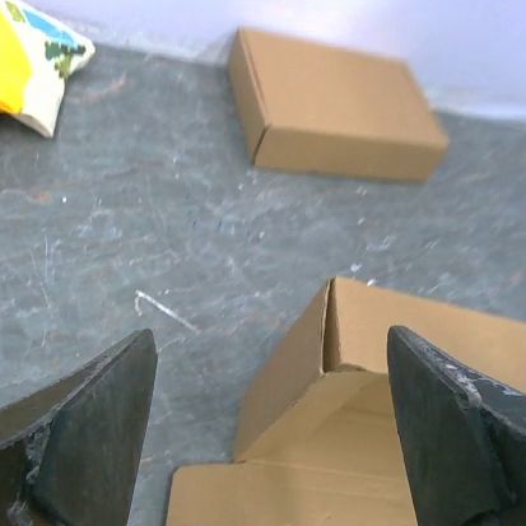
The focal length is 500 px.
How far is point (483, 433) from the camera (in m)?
0.08
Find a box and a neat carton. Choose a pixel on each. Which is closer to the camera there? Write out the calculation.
Box: at (329, 110), depth ≈ 60.1 cm
Neat carton: at (313, 508), depth ≈ 39.6 cm
Depths: 39.6 < 60.1
Closer: neat carton
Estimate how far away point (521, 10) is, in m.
0.72
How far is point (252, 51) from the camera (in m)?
0.62
